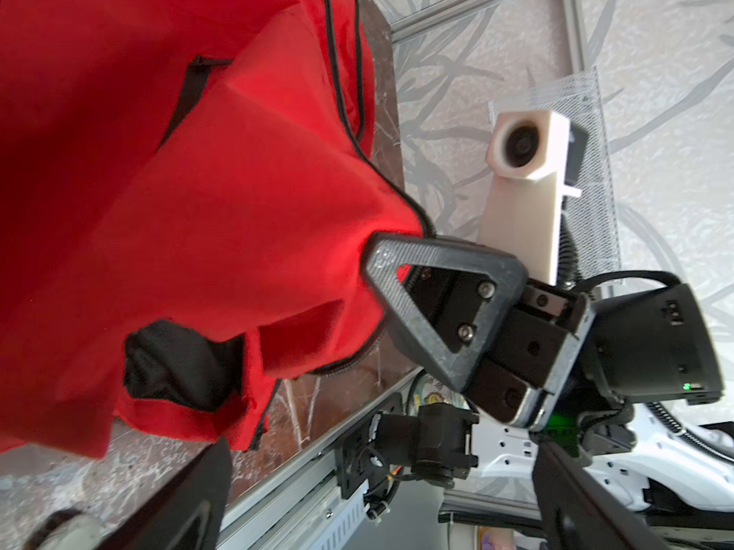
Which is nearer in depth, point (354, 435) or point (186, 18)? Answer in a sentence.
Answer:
Point (186, 18) is closer.
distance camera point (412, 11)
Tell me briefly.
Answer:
77.6 centimeters or so.
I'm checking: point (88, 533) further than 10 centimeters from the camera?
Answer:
Yep.
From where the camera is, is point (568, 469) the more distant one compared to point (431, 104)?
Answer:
Nope.
